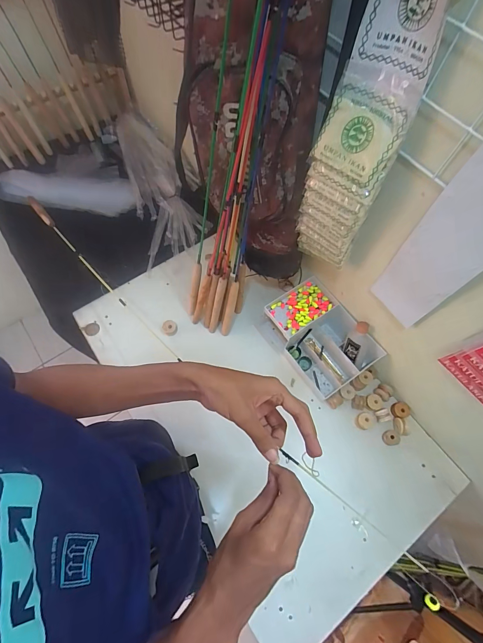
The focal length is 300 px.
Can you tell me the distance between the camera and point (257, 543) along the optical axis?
0.890 feet

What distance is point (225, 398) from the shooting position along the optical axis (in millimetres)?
330

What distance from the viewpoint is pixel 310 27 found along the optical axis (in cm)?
31.0

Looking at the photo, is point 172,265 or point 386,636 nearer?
point 172,265

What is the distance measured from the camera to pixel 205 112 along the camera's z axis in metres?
0.403

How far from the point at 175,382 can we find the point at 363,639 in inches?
45.53

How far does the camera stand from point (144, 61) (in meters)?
1.128

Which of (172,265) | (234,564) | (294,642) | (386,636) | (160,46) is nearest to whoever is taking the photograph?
(234,564)

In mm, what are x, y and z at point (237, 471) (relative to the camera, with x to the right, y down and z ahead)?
(-9, 298, 604)

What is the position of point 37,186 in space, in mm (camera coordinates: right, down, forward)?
(-574, -380, 853)

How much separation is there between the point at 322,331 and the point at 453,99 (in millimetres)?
498

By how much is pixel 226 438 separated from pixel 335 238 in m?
0.437

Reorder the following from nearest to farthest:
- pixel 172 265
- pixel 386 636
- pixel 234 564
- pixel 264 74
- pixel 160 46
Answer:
pixel 234 564 < pixel 264 74 < pixel 172 265 < pixel 386 636 < pixel 160 46

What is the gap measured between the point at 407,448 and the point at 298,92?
0.671 metres

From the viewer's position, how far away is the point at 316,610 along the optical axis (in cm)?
52.6

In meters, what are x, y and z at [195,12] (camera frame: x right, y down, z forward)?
(-0.053, -0.353, 0.346)

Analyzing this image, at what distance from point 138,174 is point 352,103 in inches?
27.35

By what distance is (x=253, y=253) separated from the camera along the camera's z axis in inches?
25.13

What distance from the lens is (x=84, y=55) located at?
793mm

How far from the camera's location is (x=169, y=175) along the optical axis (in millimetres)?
882

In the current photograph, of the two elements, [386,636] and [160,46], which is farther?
[160,46]

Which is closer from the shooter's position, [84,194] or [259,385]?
[259,385]

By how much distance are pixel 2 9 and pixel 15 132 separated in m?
0.259
